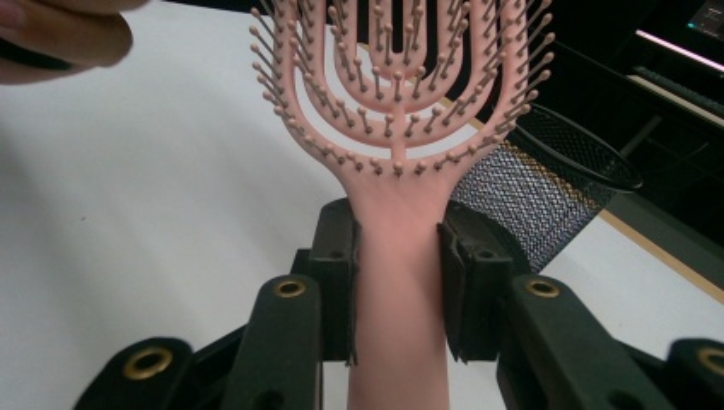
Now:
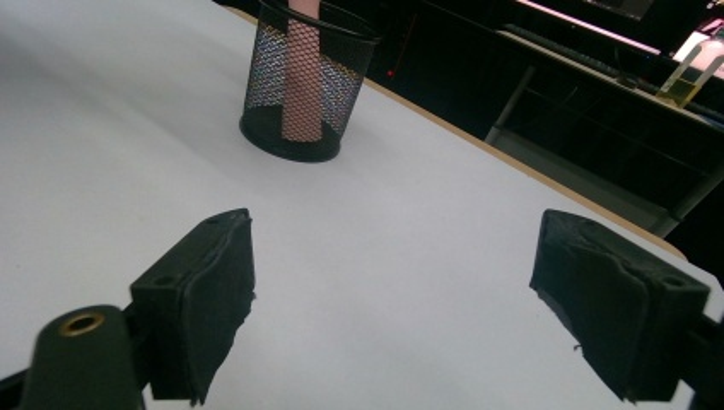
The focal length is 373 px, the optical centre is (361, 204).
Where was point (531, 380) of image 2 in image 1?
out of view
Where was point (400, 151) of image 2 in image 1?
[585, 265]
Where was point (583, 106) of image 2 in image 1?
[715, 166]
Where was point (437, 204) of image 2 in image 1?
hidden
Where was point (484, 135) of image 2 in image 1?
[584, 181]
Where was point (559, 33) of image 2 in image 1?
[700, 81]
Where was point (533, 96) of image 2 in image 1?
[651, 146]
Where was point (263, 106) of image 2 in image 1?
hidden
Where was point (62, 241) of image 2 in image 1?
out of view
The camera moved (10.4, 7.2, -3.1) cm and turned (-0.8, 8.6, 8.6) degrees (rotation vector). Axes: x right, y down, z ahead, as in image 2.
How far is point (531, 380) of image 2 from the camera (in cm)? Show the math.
Match in image 1: out of view, so can't triangulate
Depth by eye ≈ 18.4 cm
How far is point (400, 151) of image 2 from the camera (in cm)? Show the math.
Match in image 1: (585, 265)
Lens distortion: small
Corrected for the turn = (585, 265) rotated by (0.8, -8.6, -8.6) degrees = (520, 228)
Parallax in x = 520 − 400 = 120 px
Pixels from centre = 520 − 361 = 159 px
Depth = (focal length × move right − pixels from centre × move ahead) / parallax = (373 × 10.4 − 159 × (-3.1)) / 120 = (3879.2 − (-492.9)) / 120 = 4372.1 / 120 = 36.4 cm
